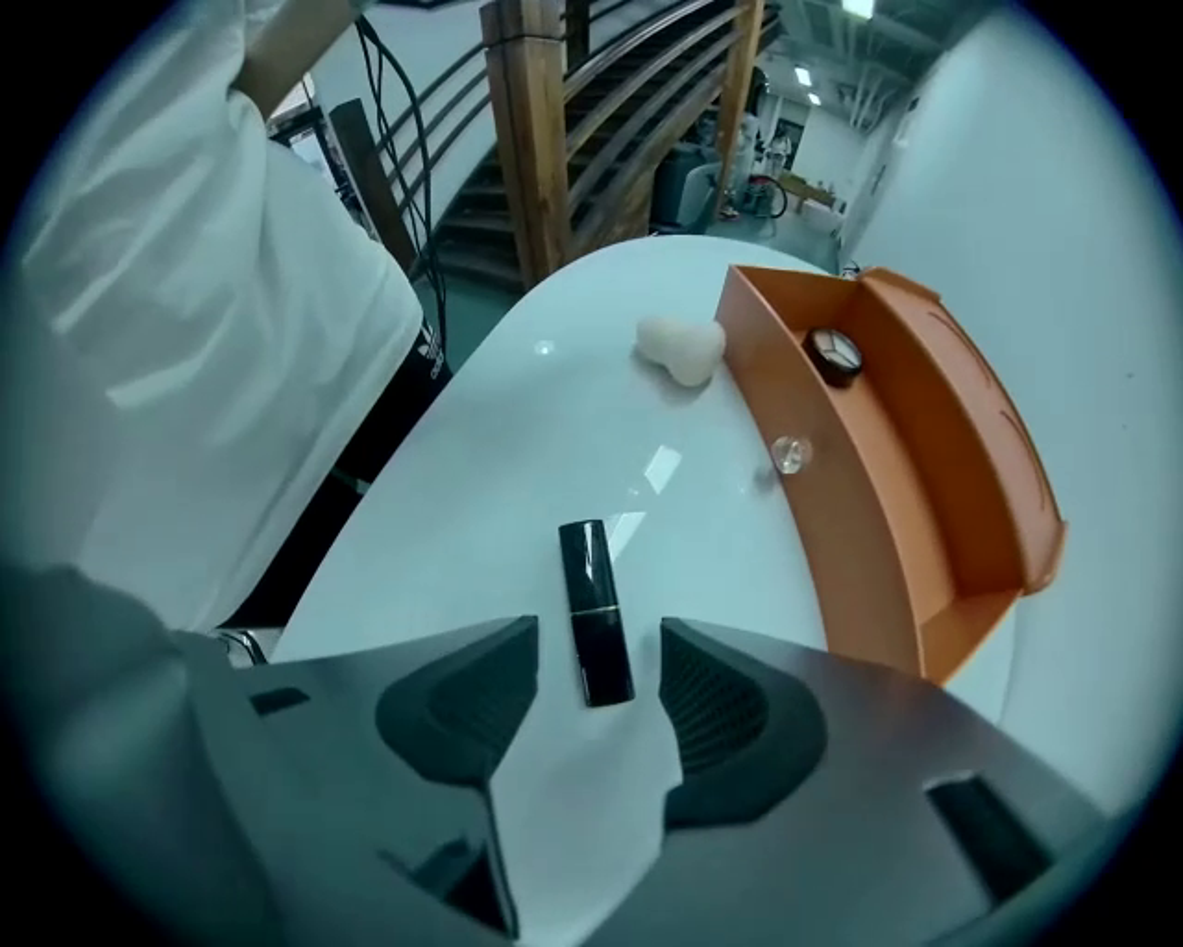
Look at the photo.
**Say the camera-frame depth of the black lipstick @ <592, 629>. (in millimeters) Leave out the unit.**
109

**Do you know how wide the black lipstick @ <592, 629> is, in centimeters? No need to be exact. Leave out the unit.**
2

